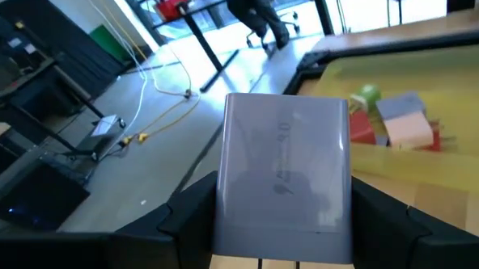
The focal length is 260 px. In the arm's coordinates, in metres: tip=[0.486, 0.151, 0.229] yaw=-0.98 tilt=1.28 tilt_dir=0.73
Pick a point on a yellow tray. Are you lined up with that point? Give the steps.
Yellow tray: pixel (457, 77)
Where the gripper would land if lowered vertically: (276, 182)
Gap right in the image ≈ 0.227 m
Gap up in the image ≈ 0.277 m
Image right, in the arm's axes = (cos(yaw), sin(yaw)) = (cos(-0.98), sin(-0.98)) = (0.557, -0.830)
Image up, in the arm's axes = (-sin(yaw), cos(yaw)) = (0.830, 0.557)
Move = gap right * image right + gap up * image up = 0.227 * (0.557, -0.830) + 0.277 * (0.830, 0.557) = (0.356, -0.034) m
Goal = tip + move = (0.486, 0.151) + (0.356, -0.034) = (0.842, 0.117) m
Distance to move = sqrt(0.356^2 + (-0.034)^2) = 0.358 m
Lined up (within 0.02 m)? 0.358 >= 0.02, so no
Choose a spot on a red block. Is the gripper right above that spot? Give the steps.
Red block: pixel (362, 131)
Where the gripper would land if lowered vertically: (276, 182)
Gap right in the image ≈ 0.068 m
Gap up in the image ≈ 0.194 m
Image right, in the arm's axes = (cos(yaw), sin(yaw)) = (cos(-0.98), sin(-0.98)) = (0.557, -0.830)
Image up, in the arm's axes = (-sin(yaw), cos(yaw)) = (0.830, 0.557)
Move = gap right * image right + gap up * image up = 0.068 * (0.557, -0.830) + 0.194 * (0.830, 0.557) = (0.199, 0.052) m
Goal = tip + move = (0.486, 0.151) + (0.199, 0.052) = (0.685, 0.203) m
Distance to move = sqrt(0.199^2 + 0.052^2) = 0.206 m
Lined up (within 0.02 m)? 0.206 >= 0.02, so no
